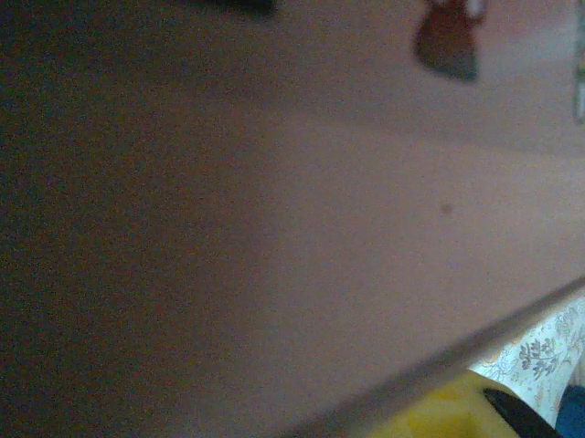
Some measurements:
Question: Please compare point x=525, y=387 and point x=452, y=403 and say which is nearer to the camera.
Answer: point x=452, y=403

Question: Can you tell how far point x=306, y=237 is from the camera in millimeters? Digits only.
Answer: 129

Question: Work out how far point x=452, y=403 is from point x=570, y=340. Answer in millimeters. Digits only.
Answer: 396

